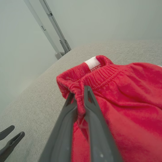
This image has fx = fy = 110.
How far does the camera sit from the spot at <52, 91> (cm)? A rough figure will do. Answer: 31
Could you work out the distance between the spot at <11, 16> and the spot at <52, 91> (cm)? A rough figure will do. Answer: 62
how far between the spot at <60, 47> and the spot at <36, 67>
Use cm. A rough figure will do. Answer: 50
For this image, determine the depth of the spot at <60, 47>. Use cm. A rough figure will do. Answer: 122
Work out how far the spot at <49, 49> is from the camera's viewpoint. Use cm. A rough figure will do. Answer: 86
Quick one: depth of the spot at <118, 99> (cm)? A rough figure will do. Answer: 15
